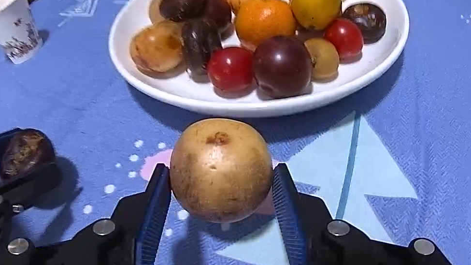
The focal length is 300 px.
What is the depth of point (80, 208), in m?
0.169
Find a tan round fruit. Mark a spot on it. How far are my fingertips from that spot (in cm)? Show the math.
Where the fingertips would meet: pixel (225, 178), depth ≈ 12.9 cm
Tan round fruit: pixel (221, 170), depth ≈ 10.8 cm
Forward = object depth − fingertip depth = 10.8 − 12.9 = -2.1 cm
Right of the fingertips ≈ -0.2 cm
Down from the fingertips ≈ -0.9 cm
Straight-line distance = √(forward² + right² + down²) = √((-2.1)² + (-0.2)² + (-0.9)²) = 2.3 cm
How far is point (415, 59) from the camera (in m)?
0.211
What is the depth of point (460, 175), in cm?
13.5
